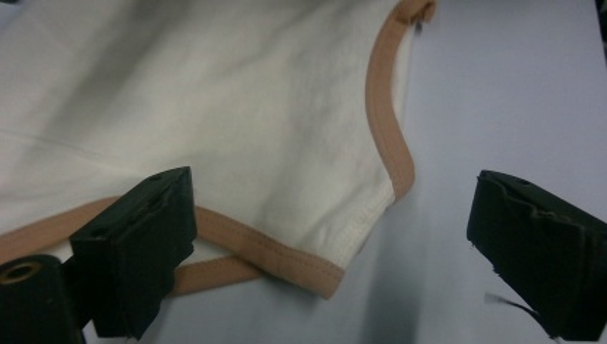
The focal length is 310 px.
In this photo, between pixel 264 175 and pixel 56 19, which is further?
pixel 56 19

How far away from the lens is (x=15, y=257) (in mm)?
118

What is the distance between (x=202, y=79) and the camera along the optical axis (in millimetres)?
166

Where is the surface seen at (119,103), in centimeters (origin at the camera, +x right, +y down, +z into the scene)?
(-9.6, -3.6, 16.1)

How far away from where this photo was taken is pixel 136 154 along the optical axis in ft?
0.483

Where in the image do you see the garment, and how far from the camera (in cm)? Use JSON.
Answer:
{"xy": [235, 108], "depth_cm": 15.8}

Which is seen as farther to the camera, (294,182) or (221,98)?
(221,98)

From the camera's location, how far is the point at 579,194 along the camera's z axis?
135 millimetres

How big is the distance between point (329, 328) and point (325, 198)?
5.2 centimetres

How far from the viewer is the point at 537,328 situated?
0.115 m

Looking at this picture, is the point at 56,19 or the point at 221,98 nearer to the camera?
the point at 221,98

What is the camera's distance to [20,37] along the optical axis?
0.183m

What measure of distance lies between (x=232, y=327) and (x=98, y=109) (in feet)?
0.420

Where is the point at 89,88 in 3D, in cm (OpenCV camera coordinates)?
(-11.5, -4.5, 16.6)

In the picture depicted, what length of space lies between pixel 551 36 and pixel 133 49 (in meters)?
0.241

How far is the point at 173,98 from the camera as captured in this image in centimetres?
16.1

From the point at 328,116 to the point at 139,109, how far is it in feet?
0.317

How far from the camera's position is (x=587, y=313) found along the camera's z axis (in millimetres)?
61
